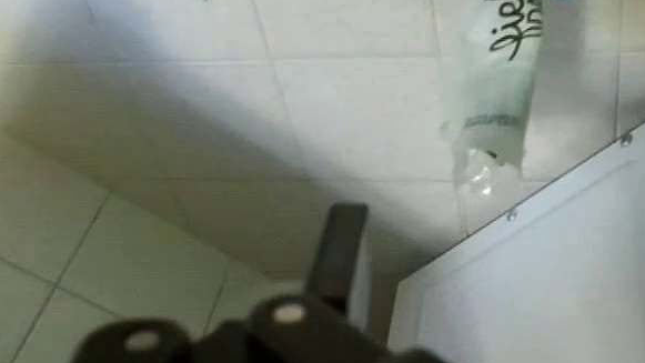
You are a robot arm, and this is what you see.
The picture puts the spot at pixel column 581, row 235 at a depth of 47.4 cm.
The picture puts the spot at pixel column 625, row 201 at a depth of 45.4 cm.
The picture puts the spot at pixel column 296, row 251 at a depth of 66.3 cm.
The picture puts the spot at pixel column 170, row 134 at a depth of 59.9 cm.
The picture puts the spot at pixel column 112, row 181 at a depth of 64.9 cm.
